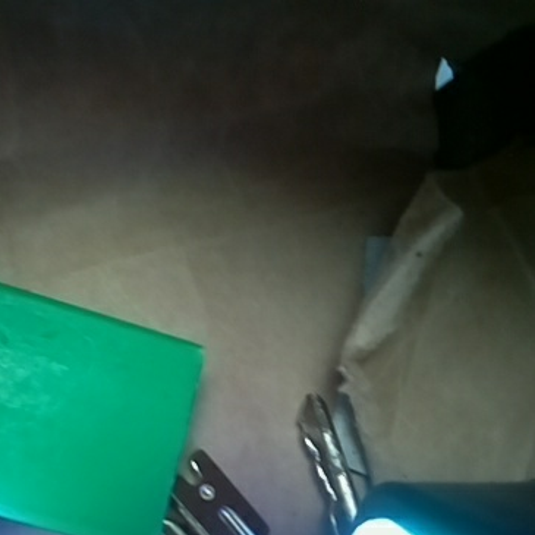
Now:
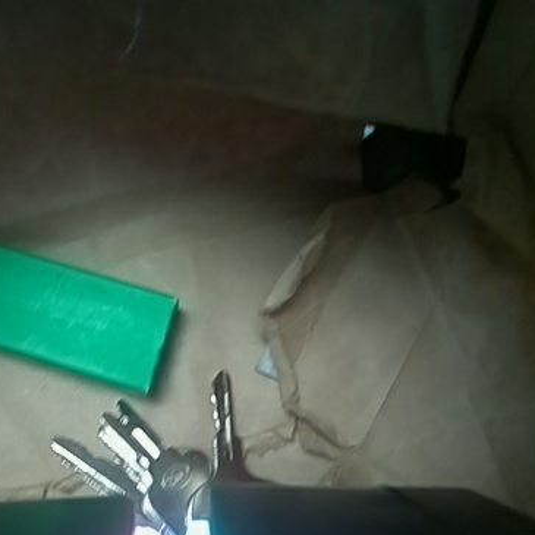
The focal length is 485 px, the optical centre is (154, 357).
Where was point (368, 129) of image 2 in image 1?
[444, 75]
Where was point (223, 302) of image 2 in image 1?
[252, 343]
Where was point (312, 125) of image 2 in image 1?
[368, 61]
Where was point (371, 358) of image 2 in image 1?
[493, 423]
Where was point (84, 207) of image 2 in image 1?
out of view
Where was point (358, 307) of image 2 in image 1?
[462, 342]
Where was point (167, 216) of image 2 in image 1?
[144, 196]
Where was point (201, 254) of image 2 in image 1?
[206, 261]
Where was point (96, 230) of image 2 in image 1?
[14, 218]
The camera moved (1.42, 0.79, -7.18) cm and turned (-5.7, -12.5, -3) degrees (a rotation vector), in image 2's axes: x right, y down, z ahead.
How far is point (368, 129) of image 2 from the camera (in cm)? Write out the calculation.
Same point in image 1: (444, 75)
Lens distortion: too large to triangulate
Depth by eye ≈ 14.2 cm
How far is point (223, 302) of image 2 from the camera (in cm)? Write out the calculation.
Same point in image 1: (252, 343)
Lens distortion: small
Without the rotation = (252, 343) rotated by (5.7, 12.5, 3) degrees = (372, 300)
Shift in x = 372 - 223 = 149 px
Pixels from centre = 372 - 154 = 218 px
Depth = (focal length * move right - pixels from centre * move ahead) / shift = (485 * 1.42 - 218 * (-7.18)) / 149 = (688.7 - (-1565.24)) / 149 = 2253.94 / 149 = 15.1 cm
